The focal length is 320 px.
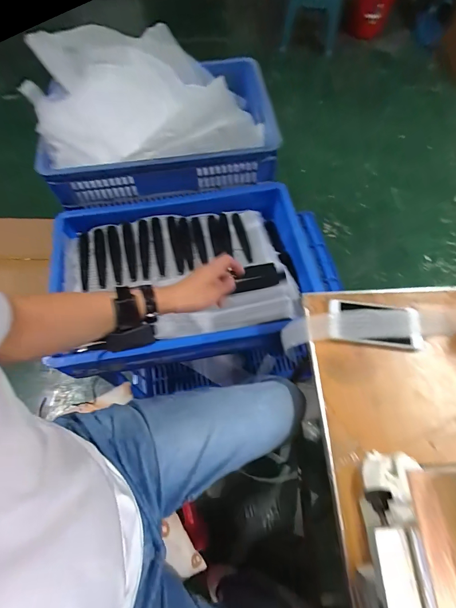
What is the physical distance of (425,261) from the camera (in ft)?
4.725

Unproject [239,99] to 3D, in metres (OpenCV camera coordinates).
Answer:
(0.036, -0.629, 0.998)

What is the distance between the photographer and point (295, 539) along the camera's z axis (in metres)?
0.998

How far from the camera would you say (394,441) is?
503 millimetres

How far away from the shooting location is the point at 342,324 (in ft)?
1.836

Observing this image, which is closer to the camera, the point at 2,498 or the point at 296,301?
the point at 2,498

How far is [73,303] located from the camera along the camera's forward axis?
0.465 m

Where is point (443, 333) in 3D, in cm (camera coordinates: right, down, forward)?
(37.5, 5.1, 56.5)

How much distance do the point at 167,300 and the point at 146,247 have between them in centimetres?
35.8

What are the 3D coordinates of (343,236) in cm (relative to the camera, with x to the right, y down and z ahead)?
(53.8, -31.6, 150.8)

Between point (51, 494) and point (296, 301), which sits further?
point (296, 301)

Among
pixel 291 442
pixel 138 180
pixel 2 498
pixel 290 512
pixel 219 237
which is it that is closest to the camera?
pixel 2 498

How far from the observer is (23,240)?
109.4 cm

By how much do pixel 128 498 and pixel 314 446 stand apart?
786 millimetres

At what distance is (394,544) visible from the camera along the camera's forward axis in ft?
0.863

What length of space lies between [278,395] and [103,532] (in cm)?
32.3

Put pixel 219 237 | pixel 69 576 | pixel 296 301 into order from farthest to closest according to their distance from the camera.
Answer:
pixel 219 237 > pixel 296 301 > pixel 69 576

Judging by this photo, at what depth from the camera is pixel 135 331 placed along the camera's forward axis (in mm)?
499

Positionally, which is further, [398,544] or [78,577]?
[78,577]

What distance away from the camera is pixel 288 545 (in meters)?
0.998

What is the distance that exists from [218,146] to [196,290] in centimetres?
44.1

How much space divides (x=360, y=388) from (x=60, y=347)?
1.569 feet

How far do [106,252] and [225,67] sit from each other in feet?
2.009
